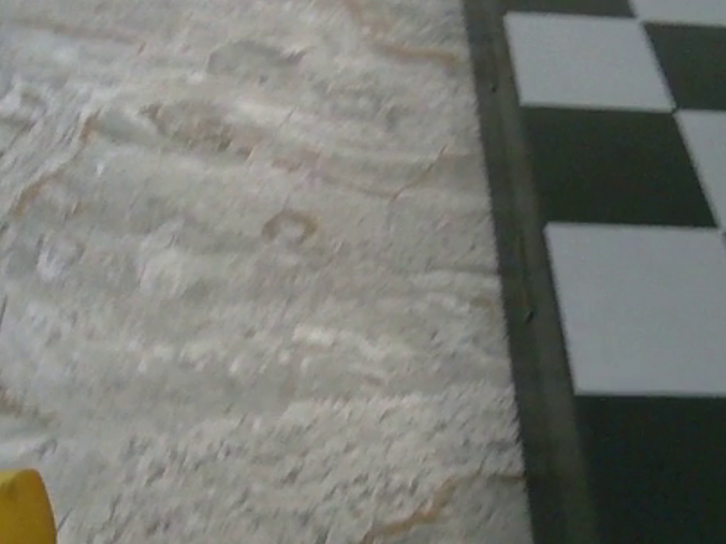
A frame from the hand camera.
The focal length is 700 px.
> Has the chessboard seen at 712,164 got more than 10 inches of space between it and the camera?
no
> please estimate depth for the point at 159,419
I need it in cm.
Measured from the camera, the point at 159,419 is 16.5 centimetres away.
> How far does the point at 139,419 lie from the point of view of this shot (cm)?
From where the picture was taken, the point at 139,419 is about 16.5 centimetres away.
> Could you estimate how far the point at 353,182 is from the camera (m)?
The distance between the lens and the point at 353,182 is 0.210 metres.
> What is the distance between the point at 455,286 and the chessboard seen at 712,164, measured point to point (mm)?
The direct distance between the point at 455,286 and the chessboard seen at 712,164 works out to 71 millimetres.
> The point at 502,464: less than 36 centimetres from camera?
yes
